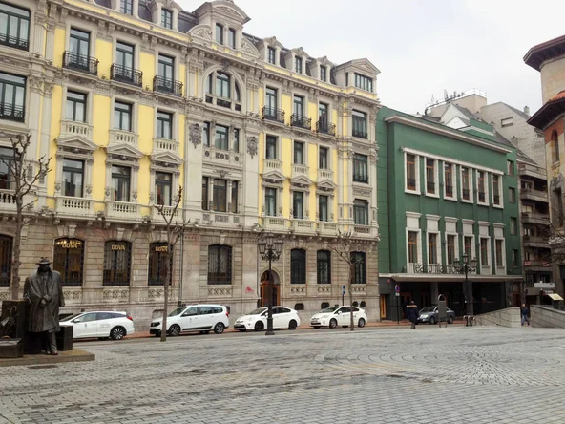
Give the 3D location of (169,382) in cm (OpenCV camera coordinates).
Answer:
(-221, 333, 1105)

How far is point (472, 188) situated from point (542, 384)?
45947 mm

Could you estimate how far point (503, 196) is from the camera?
58.4 metres

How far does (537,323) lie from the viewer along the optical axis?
1401 inches

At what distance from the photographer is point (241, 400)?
9.18 meters

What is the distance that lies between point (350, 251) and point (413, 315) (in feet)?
31.7

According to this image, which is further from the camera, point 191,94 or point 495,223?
point 495,223

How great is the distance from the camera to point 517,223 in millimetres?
59799

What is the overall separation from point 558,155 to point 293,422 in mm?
40373

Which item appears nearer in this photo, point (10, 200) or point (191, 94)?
point (10, 200)

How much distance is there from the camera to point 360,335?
25922mm

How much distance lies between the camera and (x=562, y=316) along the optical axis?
32712mm

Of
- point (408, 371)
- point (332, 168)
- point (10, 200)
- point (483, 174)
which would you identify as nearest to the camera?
point (408, 371)

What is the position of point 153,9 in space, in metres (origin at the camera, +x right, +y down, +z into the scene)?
(-8.18, -12.82, 35.75)

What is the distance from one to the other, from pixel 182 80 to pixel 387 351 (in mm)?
24559

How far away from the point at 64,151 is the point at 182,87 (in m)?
8.94

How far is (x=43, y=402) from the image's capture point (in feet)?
29.1

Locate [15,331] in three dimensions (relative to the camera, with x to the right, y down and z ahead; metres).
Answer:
(-6.56, 2.95, 13.90)

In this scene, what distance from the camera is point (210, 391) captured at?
10067 mm

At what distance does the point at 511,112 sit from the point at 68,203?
5485 cm

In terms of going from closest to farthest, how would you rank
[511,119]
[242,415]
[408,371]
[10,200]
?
[242,415] < [408,371] < [10,200] < [511,119]

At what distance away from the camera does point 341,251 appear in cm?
4289
